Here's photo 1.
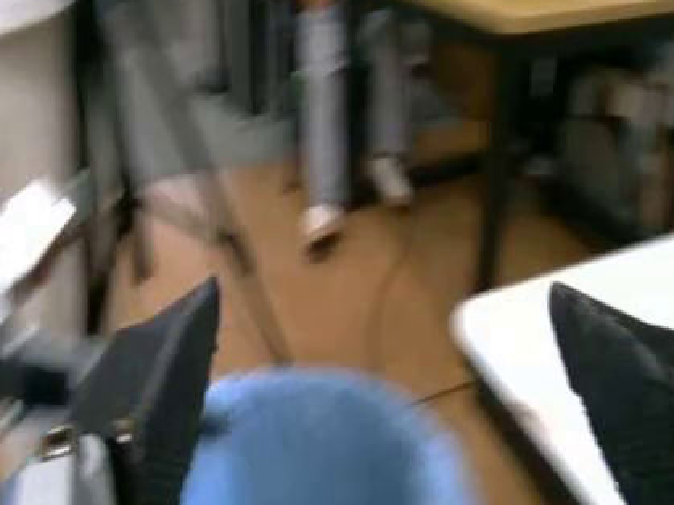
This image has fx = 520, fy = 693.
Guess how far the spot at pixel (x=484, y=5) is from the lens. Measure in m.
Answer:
1.27
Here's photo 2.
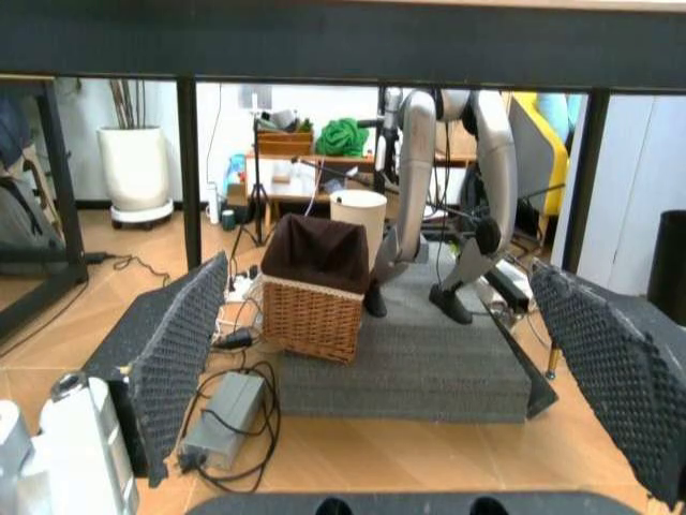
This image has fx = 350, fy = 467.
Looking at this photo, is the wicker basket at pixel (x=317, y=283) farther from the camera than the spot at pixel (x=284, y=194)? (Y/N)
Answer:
N
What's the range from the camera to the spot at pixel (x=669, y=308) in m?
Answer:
1.17
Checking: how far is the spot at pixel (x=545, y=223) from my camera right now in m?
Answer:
2.09
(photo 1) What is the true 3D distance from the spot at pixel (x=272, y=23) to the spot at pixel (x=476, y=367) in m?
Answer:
2.60
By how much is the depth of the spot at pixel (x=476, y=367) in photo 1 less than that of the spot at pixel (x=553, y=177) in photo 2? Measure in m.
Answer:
1.68
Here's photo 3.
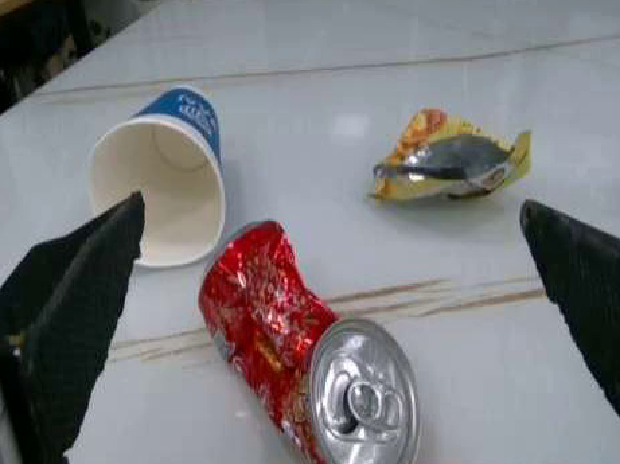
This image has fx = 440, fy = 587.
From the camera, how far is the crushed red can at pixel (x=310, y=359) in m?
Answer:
0.18
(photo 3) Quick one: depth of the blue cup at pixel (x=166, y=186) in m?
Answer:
0.31
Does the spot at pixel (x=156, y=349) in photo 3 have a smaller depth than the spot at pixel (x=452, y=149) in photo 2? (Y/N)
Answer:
Y
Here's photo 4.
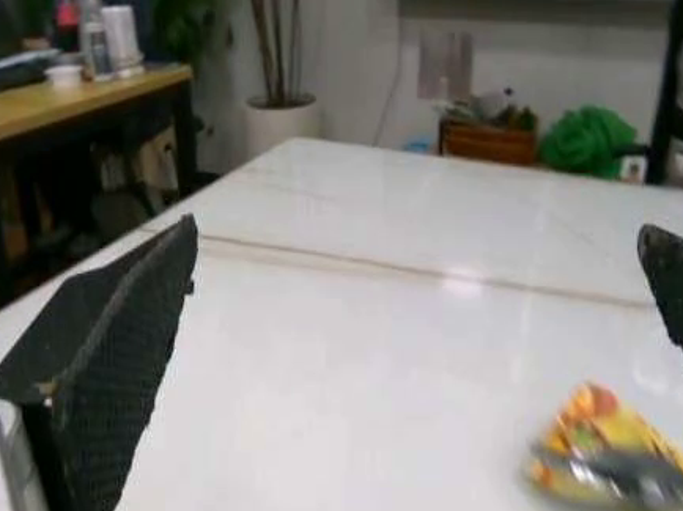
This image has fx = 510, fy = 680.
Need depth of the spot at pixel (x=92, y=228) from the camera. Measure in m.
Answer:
2.18
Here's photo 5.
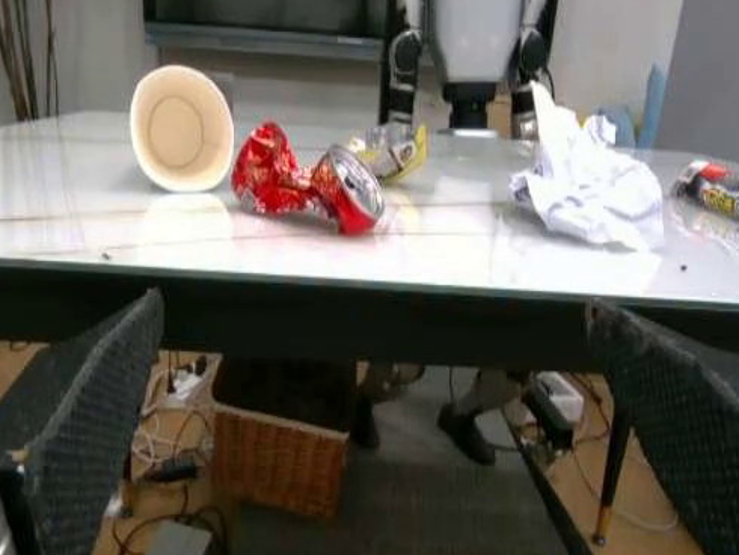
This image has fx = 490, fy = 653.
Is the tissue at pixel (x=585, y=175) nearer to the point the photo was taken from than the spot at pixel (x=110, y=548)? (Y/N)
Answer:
Y
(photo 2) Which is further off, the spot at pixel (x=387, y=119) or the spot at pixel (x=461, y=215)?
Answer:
spot at pixel (x=461, y=215)
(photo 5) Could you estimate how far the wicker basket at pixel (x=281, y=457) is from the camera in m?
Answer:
1.07
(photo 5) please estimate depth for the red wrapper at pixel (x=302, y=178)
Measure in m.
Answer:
0.39
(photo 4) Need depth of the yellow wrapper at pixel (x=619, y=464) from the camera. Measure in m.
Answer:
0.30
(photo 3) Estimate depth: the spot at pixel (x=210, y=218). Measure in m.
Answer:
0.31
